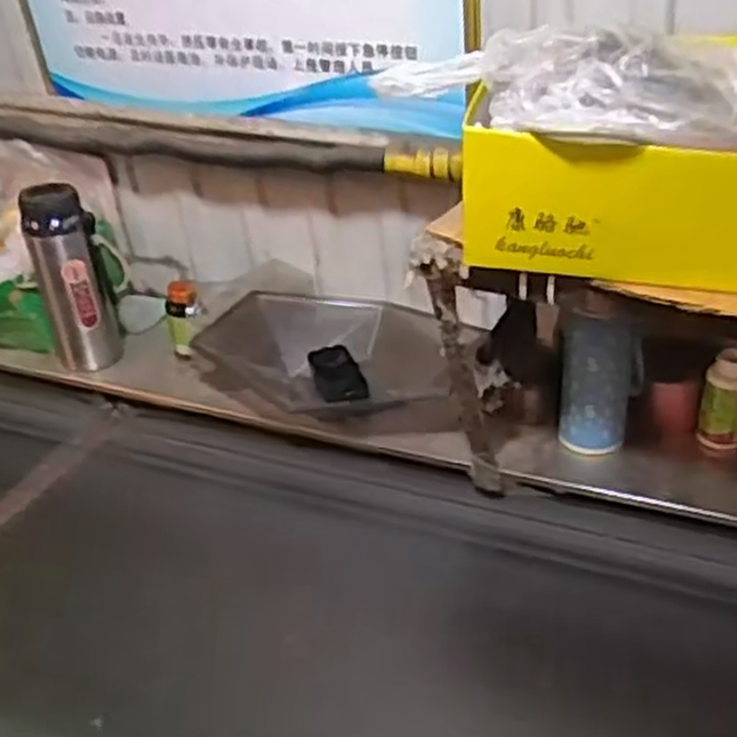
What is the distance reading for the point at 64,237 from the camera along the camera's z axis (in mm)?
1096

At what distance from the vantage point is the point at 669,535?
0.888 metres

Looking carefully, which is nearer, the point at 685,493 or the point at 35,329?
the point at 685,493

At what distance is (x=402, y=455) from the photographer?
1000mm

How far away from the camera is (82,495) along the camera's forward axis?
996mm

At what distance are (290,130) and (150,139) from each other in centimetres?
20.2

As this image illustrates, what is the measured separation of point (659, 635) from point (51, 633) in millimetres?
567

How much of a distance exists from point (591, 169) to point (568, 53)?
0.426 feet

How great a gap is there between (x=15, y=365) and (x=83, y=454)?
0.861ft

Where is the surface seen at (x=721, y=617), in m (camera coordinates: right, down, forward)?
(0.312, 0.220, 0.758)

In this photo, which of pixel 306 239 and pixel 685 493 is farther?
pixel 306 239

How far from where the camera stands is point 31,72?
1219 millimetres

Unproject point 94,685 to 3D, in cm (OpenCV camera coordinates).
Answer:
(-24.5, 28.4, 80.1)

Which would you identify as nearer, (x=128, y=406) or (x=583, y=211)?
(x=583, y=211)

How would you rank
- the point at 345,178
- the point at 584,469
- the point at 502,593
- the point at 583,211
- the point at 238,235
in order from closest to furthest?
the point at 583,211 → the point at 502,593 → the point at 584,469 → the point at 345,178 → the point at 238,235

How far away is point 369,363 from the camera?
116.4cm

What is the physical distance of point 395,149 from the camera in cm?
99.5

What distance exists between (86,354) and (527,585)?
0.651 meters

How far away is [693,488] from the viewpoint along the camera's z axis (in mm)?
925

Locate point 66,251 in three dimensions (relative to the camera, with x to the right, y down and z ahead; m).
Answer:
(-0.357, -0.137, 1.098)

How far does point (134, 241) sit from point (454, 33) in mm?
582

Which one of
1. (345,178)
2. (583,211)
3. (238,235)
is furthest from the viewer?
(238,235)

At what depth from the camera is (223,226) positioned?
1.220 meters
